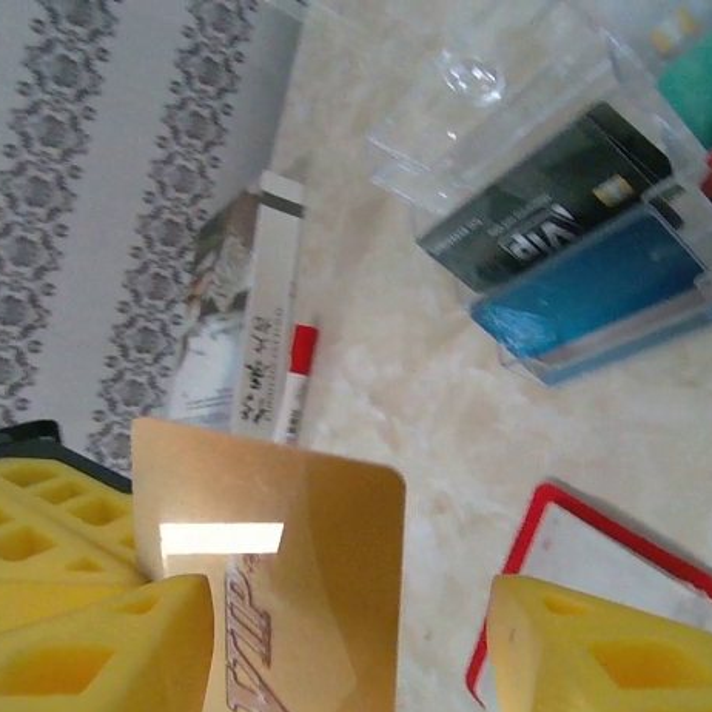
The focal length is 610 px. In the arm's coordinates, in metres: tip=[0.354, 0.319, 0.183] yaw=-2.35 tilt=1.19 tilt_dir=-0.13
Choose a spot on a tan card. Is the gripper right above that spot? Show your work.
Tan card: pixel (288, 526)
Spot straight below the gripper: (352, 605)
Offset right in the picture ≈ -0.003 m
Offset up in the picture ≈ 0.012 m
Picture right, in the arm's axes = (cos(yaw), sin(yaw)) = (cos(-2.35), sin(-2.35)) = (-0.703, -0.711)
Picture up, in the arm's axes = (-sin(yaw), cos(yaw)) = (0.711, -0.703)
Move = offset right × picture right + offset up × picture up = -0.003 × (-0.703, -0.711) + 0.012 × (0.711, -0.703) = (0.011, -0.006) m
New position = tip + move = (0.354, 0.319) + (0.011, -0.006) = (0.365, 0.313) m
Length of the move = √(0.011² + (-0.006)²) = 0.013 m
Lined up (within 0.02 m)? 0.013 < 0.02, so yes
